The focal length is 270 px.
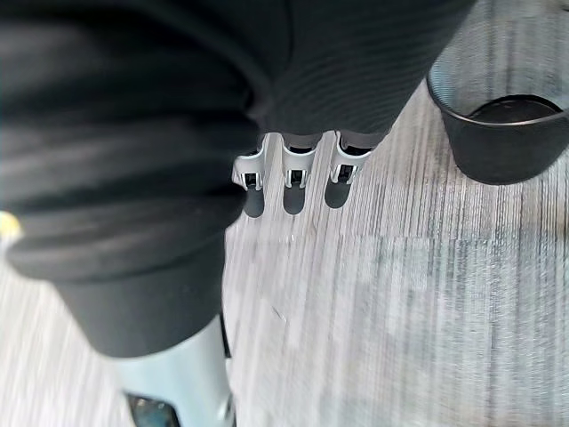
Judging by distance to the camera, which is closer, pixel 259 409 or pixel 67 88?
pixel 67 88

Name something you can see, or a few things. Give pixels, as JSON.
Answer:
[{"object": "small black mesh bin", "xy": [502, 133]}]

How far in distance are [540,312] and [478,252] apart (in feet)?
0.403

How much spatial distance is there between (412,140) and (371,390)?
0.534 metres

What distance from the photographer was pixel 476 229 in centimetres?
49.3

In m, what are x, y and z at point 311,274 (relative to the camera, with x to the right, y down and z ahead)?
(0.086, 0.126, 0.671)

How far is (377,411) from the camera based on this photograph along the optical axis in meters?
0.524

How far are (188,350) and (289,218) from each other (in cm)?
69.0

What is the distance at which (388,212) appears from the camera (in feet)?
1.941

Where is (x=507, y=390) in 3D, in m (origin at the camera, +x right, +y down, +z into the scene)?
(0.367, 0.267, 0.421)

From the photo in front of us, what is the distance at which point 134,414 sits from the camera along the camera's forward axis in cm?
6.2

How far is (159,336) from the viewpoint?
2.22 inches

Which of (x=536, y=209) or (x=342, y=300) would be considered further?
(x=342, y=300)

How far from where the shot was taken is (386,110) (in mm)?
82

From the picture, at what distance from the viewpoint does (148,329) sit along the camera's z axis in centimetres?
5.6

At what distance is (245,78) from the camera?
0.051 metres

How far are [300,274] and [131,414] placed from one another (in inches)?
25.16

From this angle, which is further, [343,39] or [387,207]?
[387,207]
